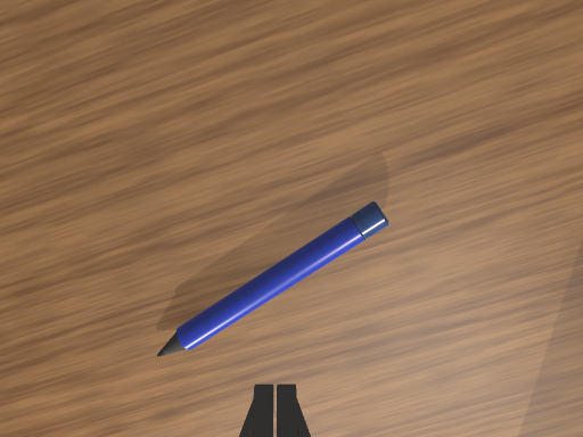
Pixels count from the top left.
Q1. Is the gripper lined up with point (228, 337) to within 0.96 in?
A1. no

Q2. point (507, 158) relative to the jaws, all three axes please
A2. right by 4.5 in, up by 2.4 in and forward by 3.7 in

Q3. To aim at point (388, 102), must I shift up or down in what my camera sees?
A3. up

